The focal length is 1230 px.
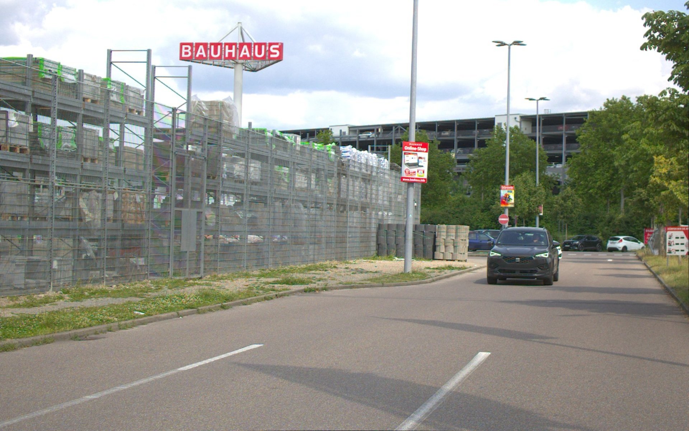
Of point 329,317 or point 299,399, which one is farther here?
point 329,317

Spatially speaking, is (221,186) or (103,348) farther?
(221,186)

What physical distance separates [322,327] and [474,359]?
491 centimetres

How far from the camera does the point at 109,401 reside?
34.6 feet

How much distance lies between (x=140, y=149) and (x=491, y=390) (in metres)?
18.1

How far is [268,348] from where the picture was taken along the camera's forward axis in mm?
15355

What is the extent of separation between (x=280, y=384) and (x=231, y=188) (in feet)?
70.8

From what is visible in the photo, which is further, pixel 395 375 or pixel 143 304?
pixel 143 304

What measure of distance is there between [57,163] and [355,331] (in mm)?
7864

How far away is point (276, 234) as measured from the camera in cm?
3757

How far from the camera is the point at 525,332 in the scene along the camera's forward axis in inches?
721

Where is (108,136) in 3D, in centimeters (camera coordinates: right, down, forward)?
(-511, -162, 2686)

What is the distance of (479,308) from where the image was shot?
2403 cm

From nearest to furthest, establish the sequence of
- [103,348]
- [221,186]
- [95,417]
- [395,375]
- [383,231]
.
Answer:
[95,417], [395,375], [103,348], [221,186], [383,231]

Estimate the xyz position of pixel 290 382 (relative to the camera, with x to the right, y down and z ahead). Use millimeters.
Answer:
(-517, 1684, 12187)

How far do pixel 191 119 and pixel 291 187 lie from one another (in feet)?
31.0

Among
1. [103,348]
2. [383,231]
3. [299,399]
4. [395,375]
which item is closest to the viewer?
[299,399]

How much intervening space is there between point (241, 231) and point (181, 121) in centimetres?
550

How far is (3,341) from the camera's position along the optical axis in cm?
1538

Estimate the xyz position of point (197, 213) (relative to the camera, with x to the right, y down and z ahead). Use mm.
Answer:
(-3578, 59, 30458)

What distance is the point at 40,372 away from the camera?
12.7 meters

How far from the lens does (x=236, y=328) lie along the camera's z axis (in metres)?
18.7

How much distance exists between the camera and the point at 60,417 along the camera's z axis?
9723 millimetres
